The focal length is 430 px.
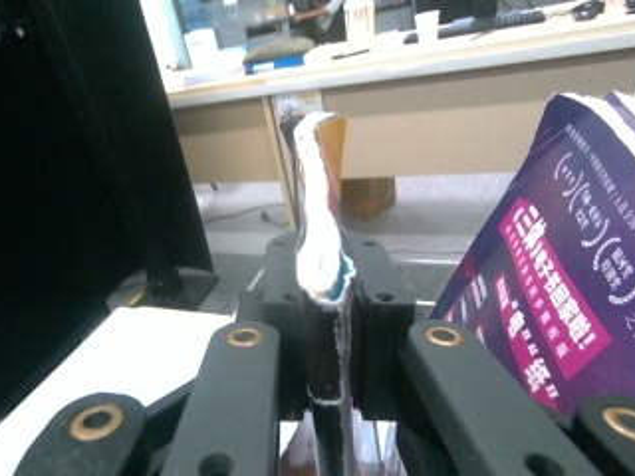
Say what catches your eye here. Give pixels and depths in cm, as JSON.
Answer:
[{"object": "purple book", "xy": [594, 288], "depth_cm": 16.1}]

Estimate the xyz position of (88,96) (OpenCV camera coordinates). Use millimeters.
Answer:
(-686, -425, 1232)

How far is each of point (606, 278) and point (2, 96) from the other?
143.8 centimetres

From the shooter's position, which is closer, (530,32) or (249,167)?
(530,32)

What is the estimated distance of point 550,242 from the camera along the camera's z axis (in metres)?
0.201

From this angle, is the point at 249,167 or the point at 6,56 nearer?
the point at 6,56

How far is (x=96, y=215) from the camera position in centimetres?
147.3

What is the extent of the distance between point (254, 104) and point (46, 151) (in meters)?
0.713

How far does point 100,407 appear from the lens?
0.054 m

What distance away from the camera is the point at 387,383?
0.079 m

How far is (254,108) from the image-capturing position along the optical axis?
1573 mm

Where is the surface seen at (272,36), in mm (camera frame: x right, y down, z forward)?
(-466, -2074, 4406)

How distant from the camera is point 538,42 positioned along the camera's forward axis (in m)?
1.218

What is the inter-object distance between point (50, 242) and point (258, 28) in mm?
3771

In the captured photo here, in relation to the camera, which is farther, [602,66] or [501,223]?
[602,66]

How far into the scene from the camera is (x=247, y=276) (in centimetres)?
176.6

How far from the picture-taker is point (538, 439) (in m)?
0.051

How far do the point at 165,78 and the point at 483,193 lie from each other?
1.531 m
